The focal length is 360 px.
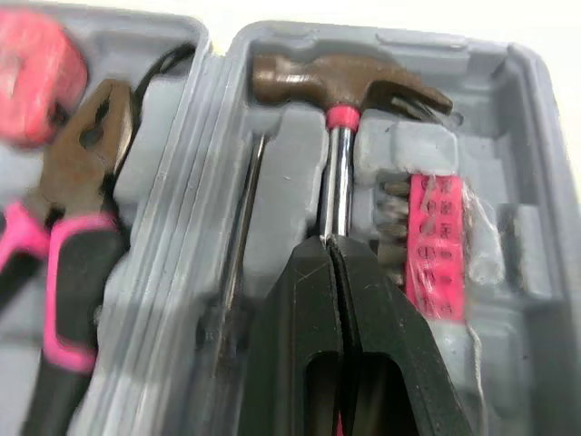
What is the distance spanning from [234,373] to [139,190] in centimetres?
6.5

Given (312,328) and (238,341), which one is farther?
(238,341)

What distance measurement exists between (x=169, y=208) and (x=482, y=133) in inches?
4.60

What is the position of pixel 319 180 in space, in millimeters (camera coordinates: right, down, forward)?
(9, -12, 118)

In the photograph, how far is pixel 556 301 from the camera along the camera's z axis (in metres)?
0.101

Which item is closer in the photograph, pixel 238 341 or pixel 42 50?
pixel 238 341

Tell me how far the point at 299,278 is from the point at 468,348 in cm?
5.6

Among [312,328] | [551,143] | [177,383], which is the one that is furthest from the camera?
[551,143]

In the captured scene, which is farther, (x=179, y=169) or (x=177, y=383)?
(x=179, y=169)

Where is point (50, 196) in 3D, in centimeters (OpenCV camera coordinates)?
(-7.8, -0.6, 11.4)

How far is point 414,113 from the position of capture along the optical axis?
13.1cm

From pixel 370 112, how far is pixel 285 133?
0.033 m

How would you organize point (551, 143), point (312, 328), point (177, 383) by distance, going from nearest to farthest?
point (312, 328) → point (177, 383) → point (551, 143)

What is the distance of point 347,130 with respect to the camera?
12.6 centimetres

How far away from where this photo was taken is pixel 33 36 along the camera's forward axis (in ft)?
0.450

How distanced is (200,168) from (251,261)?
0.036 metres

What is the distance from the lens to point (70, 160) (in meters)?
0.120

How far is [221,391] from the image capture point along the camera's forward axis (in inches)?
3.79

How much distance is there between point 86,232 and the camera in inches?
4.26

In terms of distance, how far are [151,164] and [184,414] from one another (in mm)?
77

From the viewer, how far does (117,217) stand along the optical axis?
115 mm

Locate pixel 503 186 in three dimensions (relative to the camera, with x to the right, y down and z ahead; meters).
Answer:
(0.073, -0.010, 0.122)

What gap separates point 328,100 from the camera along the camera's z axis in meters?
0.130
